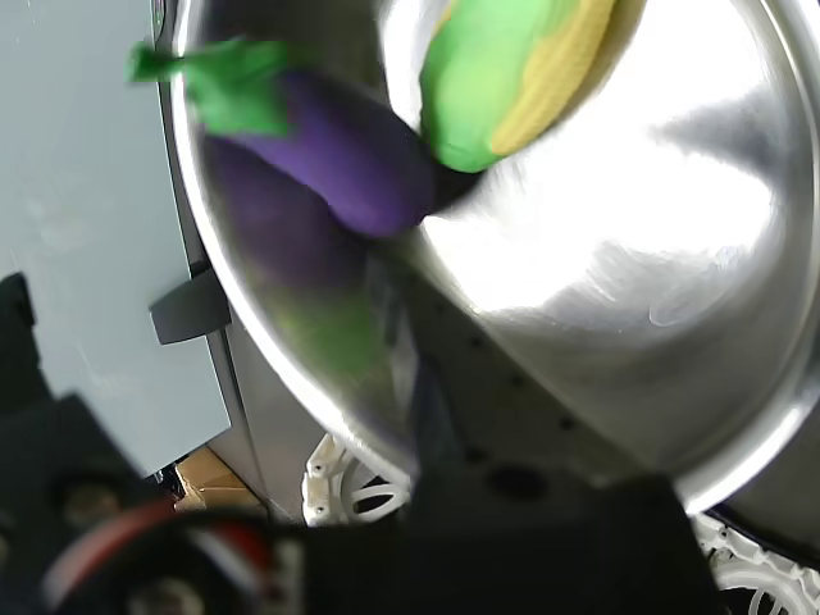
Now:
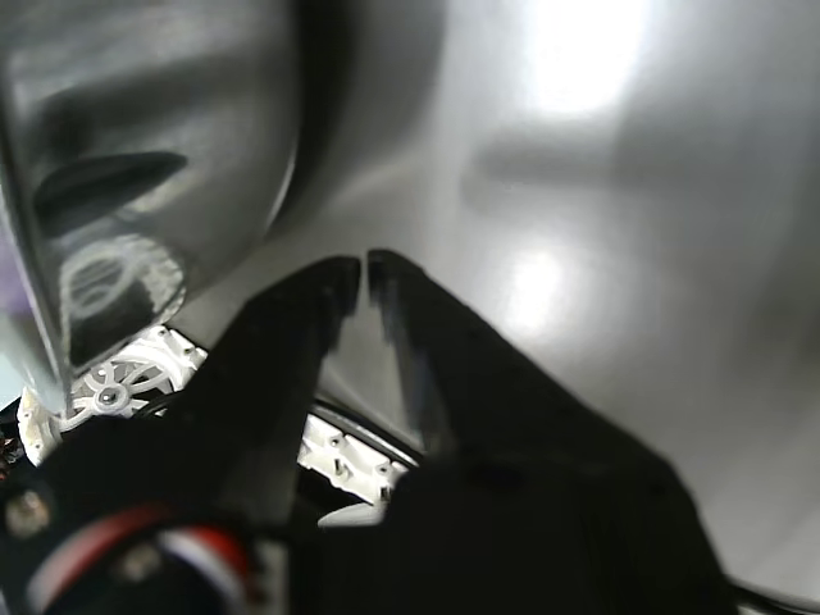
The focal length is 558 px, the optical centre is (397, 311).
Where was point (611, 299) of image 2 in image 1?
out of view
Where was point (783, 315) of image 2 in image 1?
out of view
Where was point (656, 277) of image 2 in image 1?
out of view
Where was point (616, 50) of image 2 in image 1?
out of view
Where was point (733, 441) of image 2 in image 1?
out of view
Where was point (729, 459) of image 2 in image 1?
out of view
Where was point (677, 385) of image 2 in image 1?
out of view
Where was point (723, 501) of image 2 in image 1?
out of view
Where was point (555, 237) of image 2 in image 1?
out of view
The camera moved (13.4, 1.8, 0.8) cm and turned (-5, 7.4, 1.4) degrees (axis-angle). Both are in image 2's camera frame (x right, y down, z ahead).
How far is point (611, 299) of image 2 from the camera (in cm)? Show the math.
In image 1: out of view, so can't triangulate
Estimated depth ≈ 13.3 cm
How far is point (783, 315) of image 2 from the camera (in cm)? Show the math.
In image 1: out of view, so can't triangulate
Estimated depth ≈ 10.4 cm
